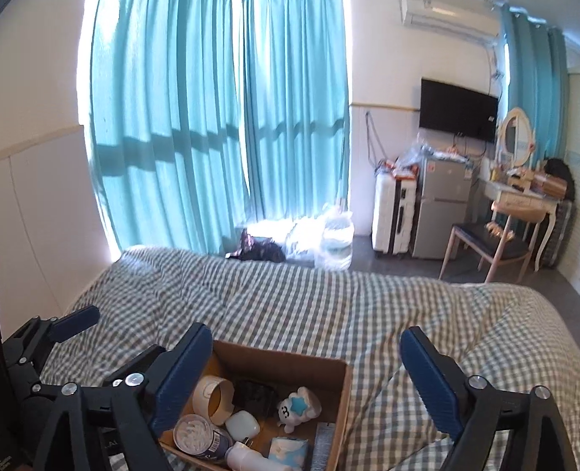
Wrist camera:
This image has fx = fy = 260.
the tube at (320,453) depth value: 26.7 cm
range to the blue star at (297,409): 30.3 cm
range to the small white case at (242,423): 31.1 cm
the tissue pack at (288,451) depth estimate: 26.7 cm
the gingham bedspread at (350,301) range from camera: 55.5 cm
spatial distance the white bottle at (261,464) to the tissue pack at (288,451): 5.2 cm
